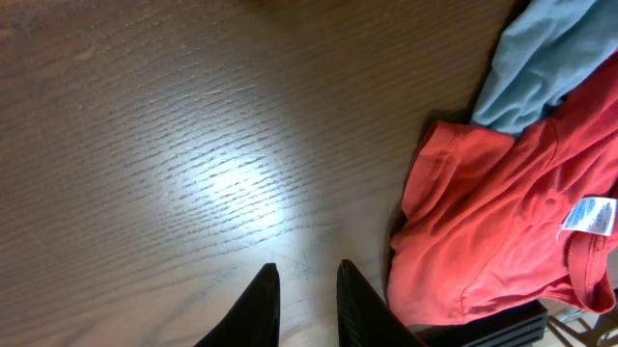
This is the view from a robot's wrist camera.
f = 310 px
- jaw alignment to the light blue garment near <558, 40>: 15 cm right; 7 cm up.
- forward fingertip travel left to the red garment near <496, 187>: 11 cm.
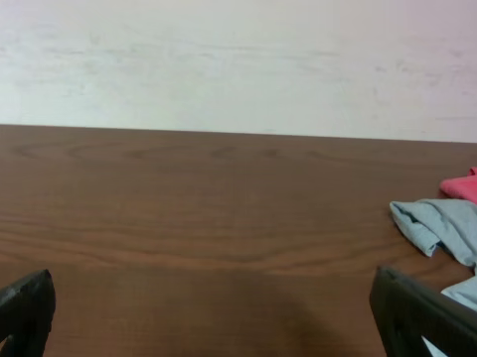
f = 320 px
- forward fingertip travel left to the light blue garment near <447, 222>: 23 cm.
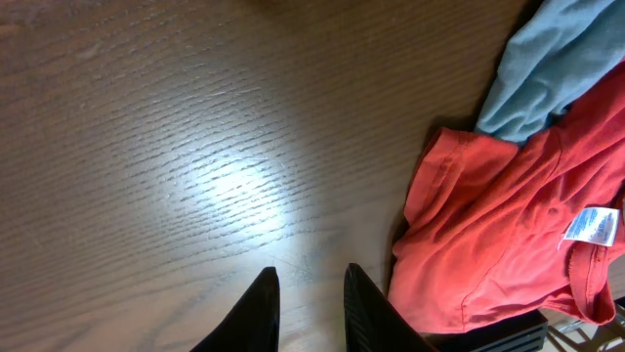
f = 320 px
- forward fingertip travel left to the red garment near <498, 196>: 11 cm.
